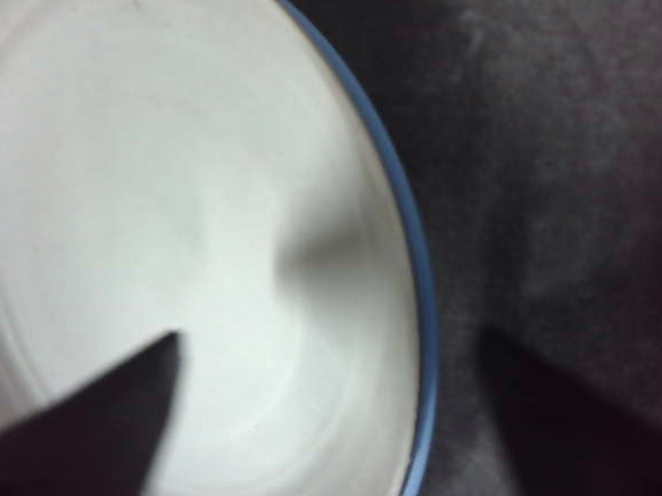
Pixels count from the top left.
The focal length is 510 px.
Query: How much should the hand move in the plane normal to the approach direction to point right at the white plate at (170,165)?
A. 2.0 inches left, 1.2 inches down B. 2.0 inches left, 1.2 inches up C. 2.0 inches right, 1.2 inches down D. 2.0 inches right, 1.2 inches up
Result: B.
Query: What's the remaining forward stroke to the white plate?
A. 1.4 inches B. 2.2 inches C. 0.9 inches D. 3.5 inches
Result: B.
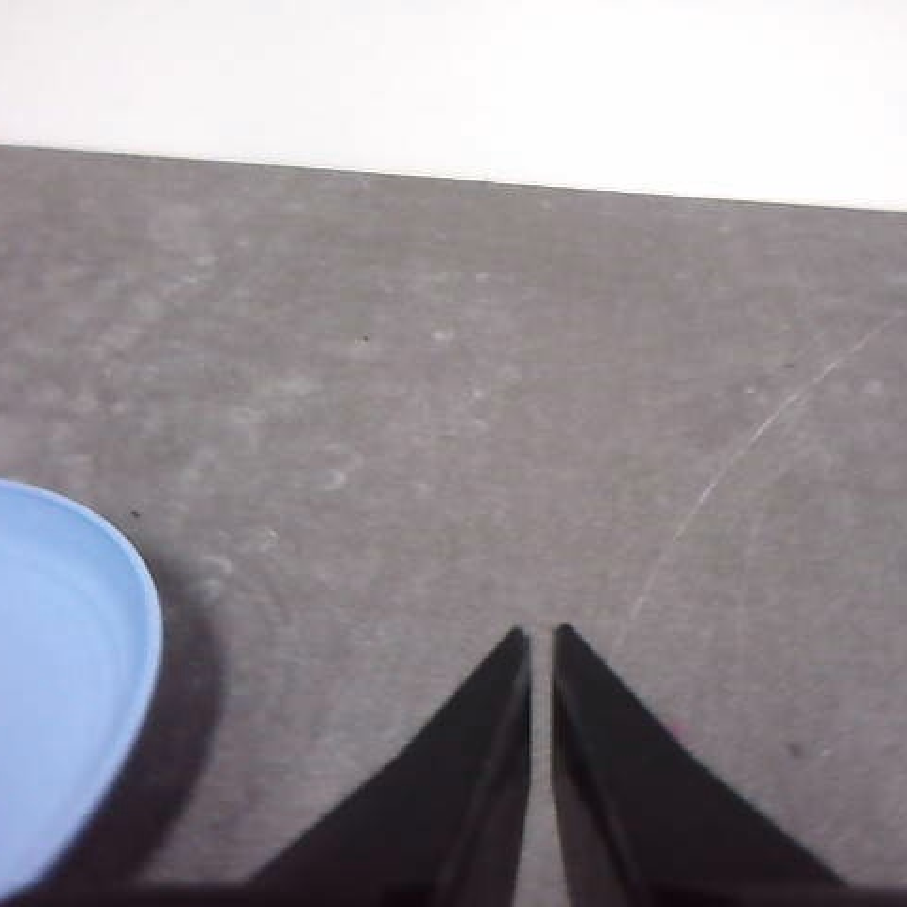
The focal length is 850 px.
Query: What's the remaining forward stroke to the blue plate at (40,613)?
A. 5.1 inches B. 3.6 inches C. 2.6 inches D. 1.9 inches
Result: A.
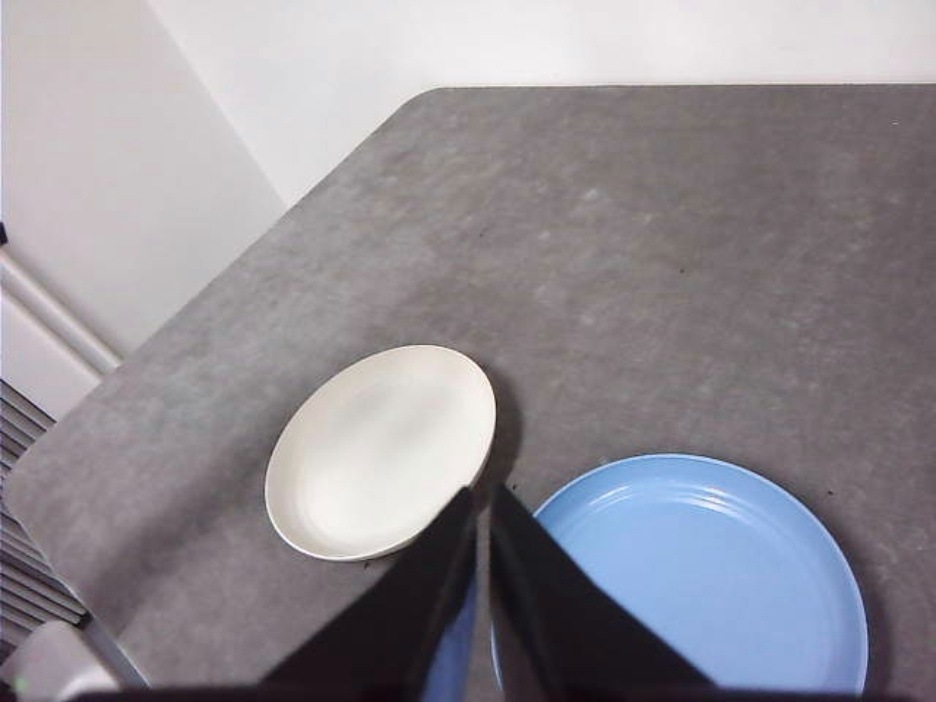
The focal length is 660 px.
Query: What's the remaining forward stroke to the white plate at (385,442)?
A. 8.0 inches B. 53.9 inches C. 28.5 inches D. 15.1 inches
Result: D.
